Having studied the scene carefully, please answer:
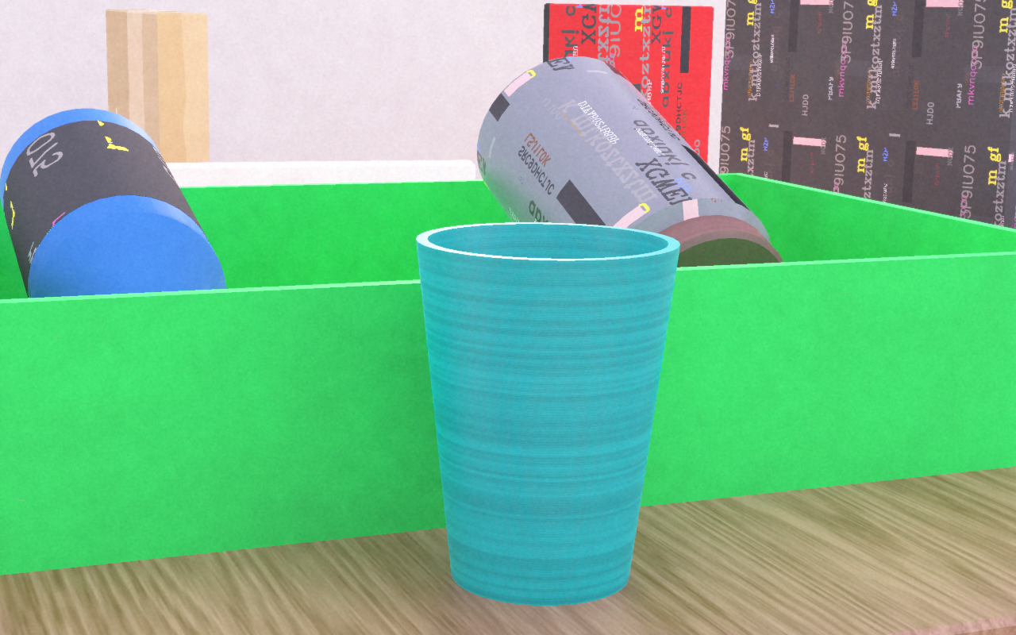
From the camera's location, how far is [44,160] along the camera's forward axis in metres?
0.59

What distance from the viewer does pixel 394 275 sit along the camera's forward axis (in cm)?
74.4

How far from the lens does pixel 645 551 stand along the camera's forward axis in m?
0.48

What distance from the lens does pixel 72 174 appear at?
57.3 cm

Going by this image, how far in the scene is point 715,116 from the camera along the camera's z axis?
3711 mm

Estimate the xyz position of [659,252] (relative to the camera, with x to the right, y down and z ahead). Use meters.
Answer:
(0.039, -0.017, 0.421)

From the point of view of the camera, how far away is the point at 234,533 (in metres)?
0.47

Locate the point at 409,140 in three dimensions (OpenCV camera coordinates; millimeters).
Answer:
(-247, -443, 4108)

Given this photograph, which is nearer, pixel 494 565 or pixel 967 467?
pixel 494 565

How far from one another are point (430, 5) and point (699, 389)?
11.794 ft

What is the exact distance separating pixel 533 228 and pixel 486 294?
0.208 feet

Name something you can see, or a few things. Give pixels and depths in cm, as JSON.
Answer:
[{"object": "bottle", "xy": [100, 212], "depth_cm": 54.0}]

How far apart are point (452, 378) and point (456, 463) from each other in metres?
0.02

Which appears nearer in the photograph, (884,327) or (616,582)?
(616,582)

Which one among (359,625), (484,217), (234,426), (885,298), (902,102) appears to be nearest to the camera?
(359,625)

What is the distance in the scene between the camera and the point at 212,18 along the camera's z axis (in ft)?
14.24

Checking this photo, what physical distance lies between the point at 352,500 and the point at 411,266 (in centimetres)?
27.6

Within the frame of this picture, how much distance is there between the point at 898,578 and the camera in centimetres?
45.8
